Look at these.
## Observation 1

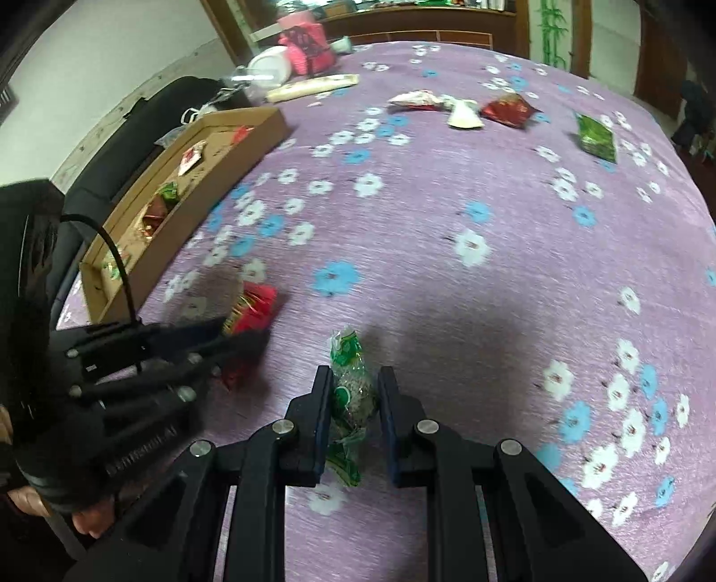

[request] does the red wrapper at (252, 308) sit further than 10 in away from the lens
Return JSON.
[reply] {"estimate": false}
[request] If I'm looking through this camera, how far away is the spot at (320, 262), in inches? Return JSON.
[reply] {"estimate_in": 6.9}
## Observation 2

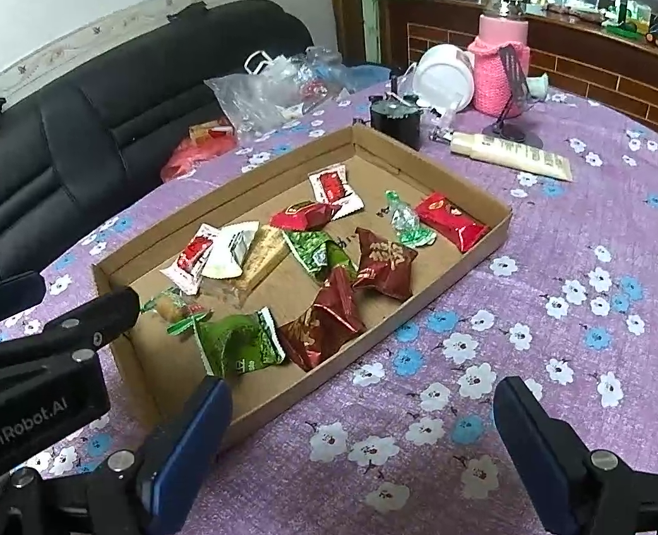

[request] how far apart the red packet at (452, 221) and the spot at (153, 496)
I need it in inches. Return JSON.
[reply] {"estimate_in": 11.1}
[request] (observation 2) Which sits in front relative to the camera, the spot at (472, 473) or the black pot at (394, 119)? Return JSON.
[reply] {"estimate": "spot at (472, 473)"}
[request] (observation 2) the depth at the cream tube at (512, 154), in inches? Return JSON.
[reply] {"estimate_in": 14.7}
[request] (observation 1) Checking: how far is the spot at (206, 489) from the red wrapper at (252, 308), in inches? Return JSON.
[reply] {"estimate_in": 4.4}
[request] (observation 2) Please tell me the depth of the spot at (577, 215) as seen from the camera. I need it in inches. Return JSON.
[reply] {"estimate_in": 12.5}
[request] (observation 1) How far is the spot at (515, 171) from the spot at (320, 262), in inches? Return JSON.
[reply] {"estimate_in": 6.7}
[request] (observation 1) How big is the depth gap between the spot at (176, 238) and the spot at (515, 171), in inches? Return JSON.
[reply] {"estimate_in": 1.6}
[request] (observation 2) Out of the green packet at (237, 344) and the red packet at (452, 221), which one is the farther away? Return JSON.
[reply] {"estimate": "red packet"}
